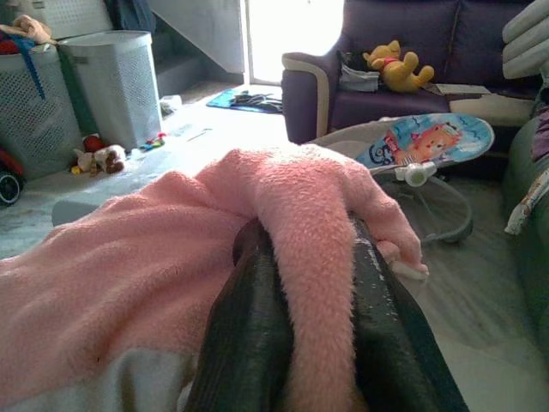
Along the camera's viewing axis, the pillow at (300, 249) is 2.4 in out.
The distance from the camera to the surface at (41, 316) is 3.5 in.
The estimated depth of the surface at (8, 292) from the camera is 4.1 in.
The surface at (324, 175) lies at roughly 3.0 in from the camera.
